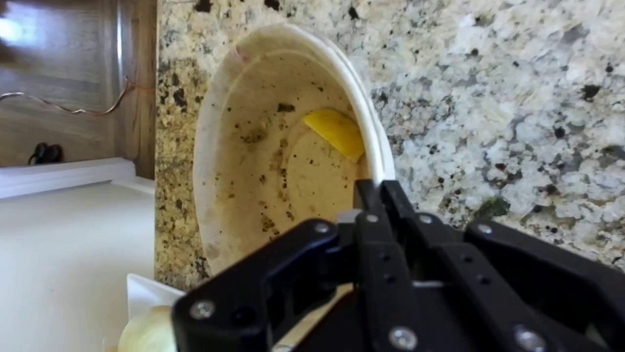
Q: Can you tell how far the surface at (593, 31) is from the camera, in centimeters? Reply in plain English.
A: The camera is separated from the surface at (593, 31) by 21.6 centimeters.
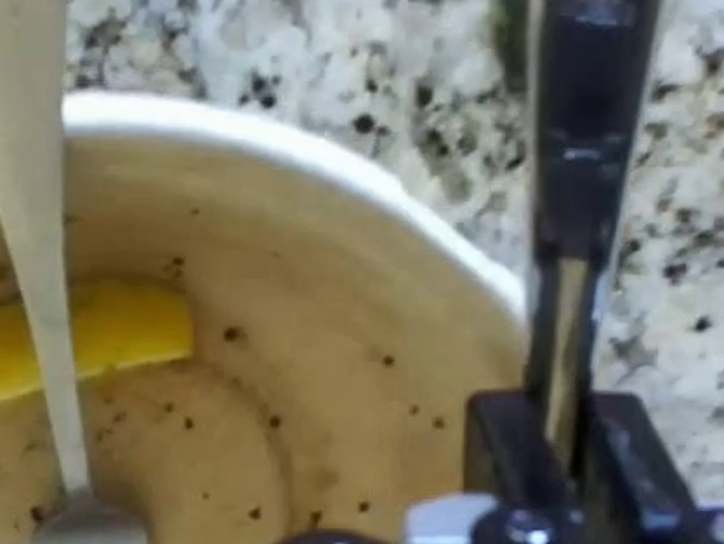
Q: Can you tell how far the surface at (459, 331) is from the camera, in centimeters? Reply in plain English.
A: The camera is separated from the surface at (459, 331) by 25.3 centimeters.
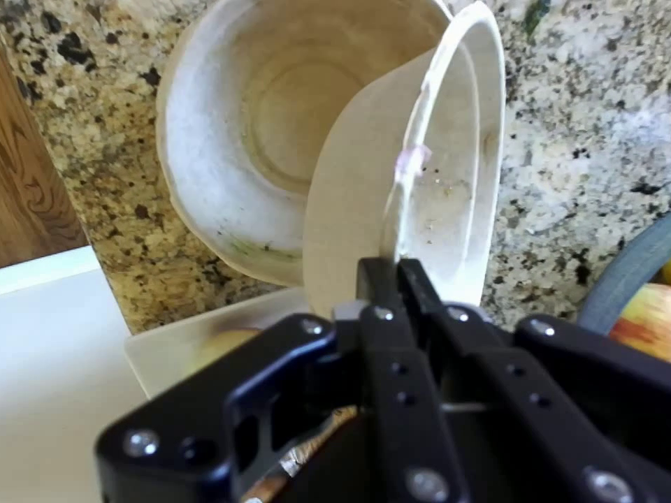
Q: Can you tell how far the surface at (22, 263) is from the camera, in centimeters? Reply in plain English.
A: The camera is separated from the surface at (22, 263) by 132.9 centimeters.
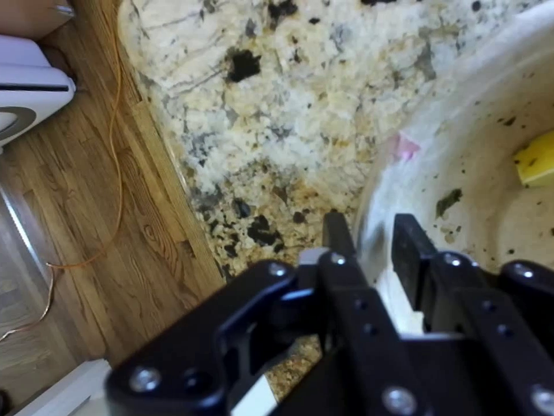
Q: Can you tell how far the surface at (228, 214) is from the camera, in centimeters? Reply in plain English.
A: The camera is separated from the surface at (228, 214) by 26.2 centimeters.
